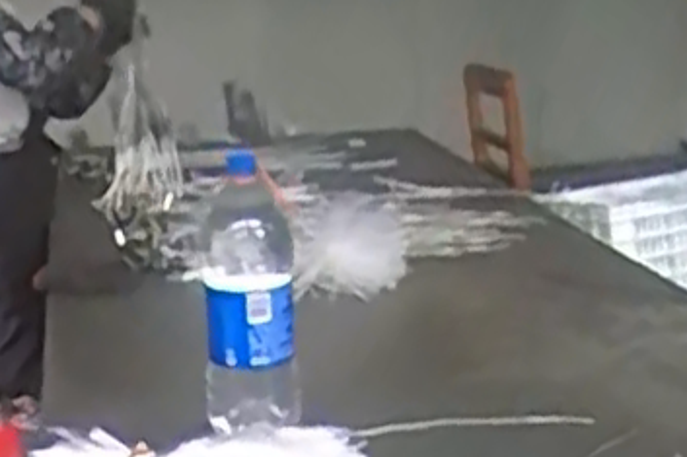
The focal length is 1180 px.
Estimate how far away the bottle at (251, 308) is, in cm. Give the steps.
Edge pixels: (240, 149), (255, 424)
Actual size ≈ 30.6 cm
Size in the image = sqrt((255 - 240)^2 + (424 - 149)^2) = 275 px
Distance from the camera = focal length * actual size / size in the image = 1180 * 30.6 / 275 = 131.3 cm
